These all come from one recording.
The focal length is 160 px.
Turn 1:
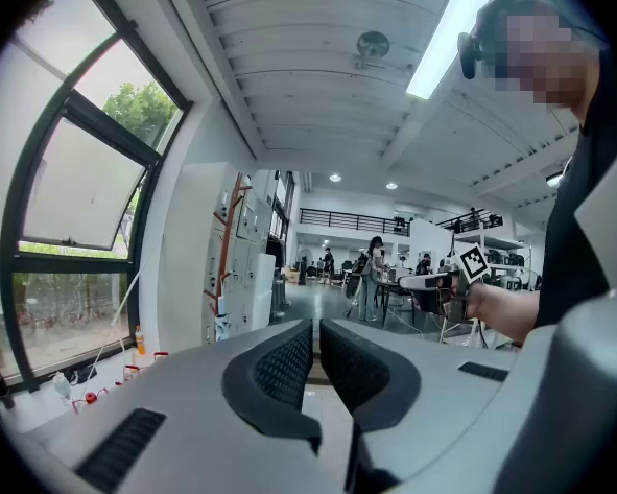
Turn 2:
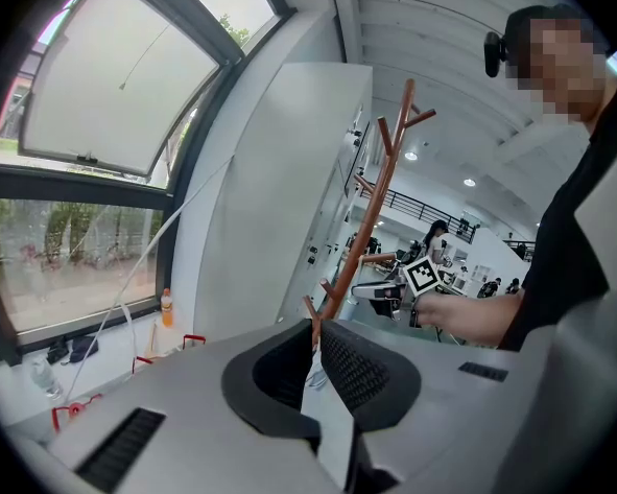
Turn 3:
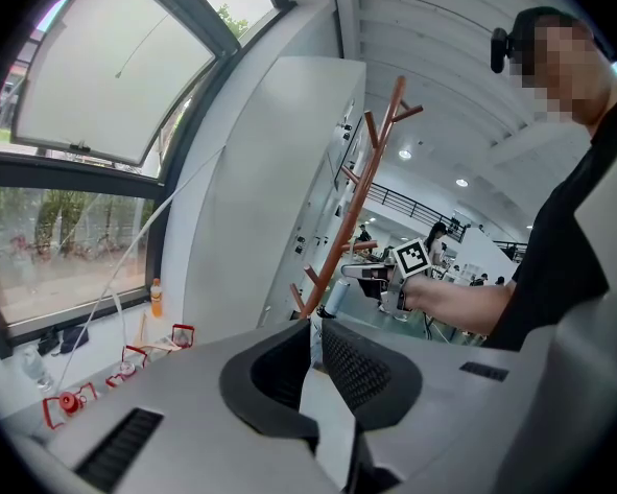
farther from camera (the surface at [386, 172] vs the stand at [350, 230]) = surface at [386, 172]
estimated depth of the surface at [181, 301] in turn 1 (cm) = 86.0
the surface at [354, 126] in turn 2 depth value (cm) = 48.3
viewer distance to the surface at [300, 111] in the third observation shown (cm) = 46.3
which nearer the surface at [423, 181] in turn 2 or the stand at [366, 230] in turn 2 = stand at [366, 230] in turn 2
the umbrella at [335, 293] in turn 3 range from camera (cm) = 38.1
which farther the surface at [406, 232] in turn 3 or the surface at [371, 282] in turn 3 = surface at [406, 232] in turn 3
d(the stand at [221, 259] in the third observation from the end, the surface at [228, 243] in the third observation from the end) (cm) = 9.2
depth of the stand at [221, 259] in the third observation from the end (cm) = 79.4
